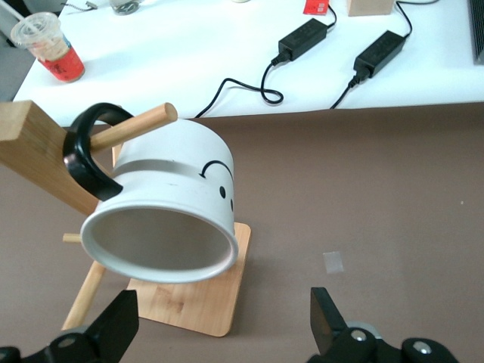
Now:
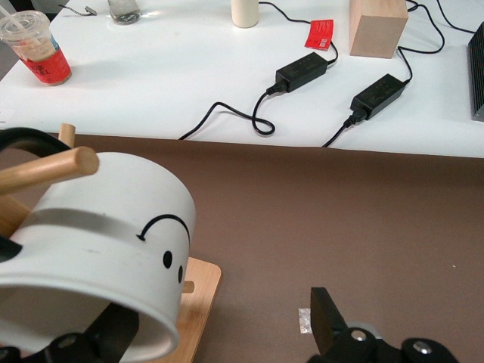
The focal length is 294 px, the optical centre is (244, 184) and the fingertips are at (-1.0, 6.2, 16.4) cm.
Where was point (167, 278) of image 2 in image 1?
[224, 204]
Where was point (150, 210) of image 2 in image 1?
[204, 157]
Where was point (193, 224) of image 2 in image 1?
[233, 171]
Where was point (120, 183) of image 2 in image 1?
[178, 138]
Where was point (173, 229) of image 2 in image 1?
[222, 171]
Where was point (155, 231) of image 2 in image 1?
[210, 172]
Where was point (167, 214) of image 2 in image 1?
[216, 160]
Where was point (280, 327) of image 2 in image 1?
[309, 270]
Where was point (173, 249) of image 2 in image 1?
[224, 186]
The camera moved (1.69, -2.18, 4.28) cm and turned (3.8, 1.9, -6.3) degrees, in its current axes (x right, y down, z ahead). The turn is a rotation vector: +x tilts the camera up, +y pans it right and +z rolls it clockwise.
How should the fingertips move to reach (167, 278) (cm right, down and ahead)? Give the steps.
Match in image 1: (224, 204)
Lens distortion: small
Without the rotation = (224, 204) rotated by (-3.8, -1.9, 6.3) degrees = (211, 221)
Disparity in y = 221 - 278 = -57 px
Pixels from centre = 221 - 184 = 37 px
Depth = (focal length · move down - pixels from centre · move ahead) / disparity = (294 · (-2.18) - 37 · 4.28) / (-57) = (-640.92 - 158.36) / (-57) = -799.28 / (-57) = 14.0 cm
Right of the camera = (x - centre x) · depth / focal length = (167 - 244) · 14.0 / 294 = -3.7 cm
Down from the camera = (y - centre y) · depth / focal length = (278 - 184) · 14.0 / 294 = 4.5 cm
From the fingertips = (right, down, depth) - fingertips = (-3.7, 4.5, 14.0) - (-1.0, 6.2, 16.4) = (-2.7, -1.7, -2.4) cm
If I closed now, would that point be between the fingertips? no
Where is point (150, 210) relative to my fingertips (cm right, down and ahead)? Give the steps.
Match in image 1: (204, 157)
Lens distortion: small
Without the rotation = (204, 157) rotated by (-3.8, -1.9, 6.3) degrees = (196, 172)
Disparity in x = 196 - 150 = 46 px
Pixels from centre = 196 - 244 = -48 px
Depth = (focal length · move right - pixels from centre · move ahead) / disparity = (294 · 1.69 - (-48) · 4.28) / 46 = (496.86 - (-205.44)) / 46 = 702.3 / 46 = 15.3 cm
Right of the camera = (x - centre x) · depth / focal length = (150 - 244) · 15.3 / 294 = -4.9 cm
Down from the camera = (y - centre y) · depth / focal length = (210 - 184) · 15.3 / 294 = 1.4 cm
From the fingertips = (right, down, depth) - fingertips = (-4.9, 1.4, 15.3) - (-1.0, 6.2, 16.4) = (-3.9, -4.8, -1.1) cm
If I closed now, would that point be between the fingertips? no
